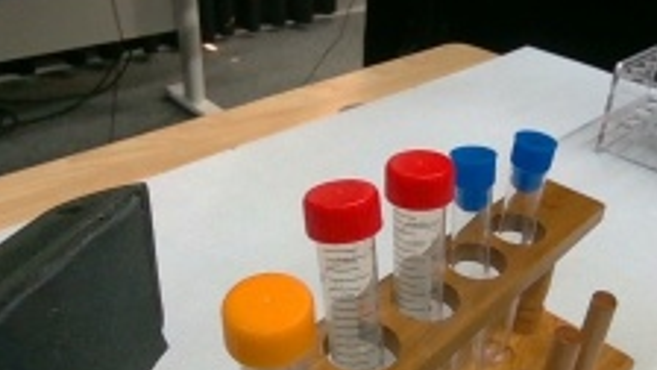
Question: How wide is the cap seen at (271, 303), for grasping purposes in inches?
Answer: 0.9 inches

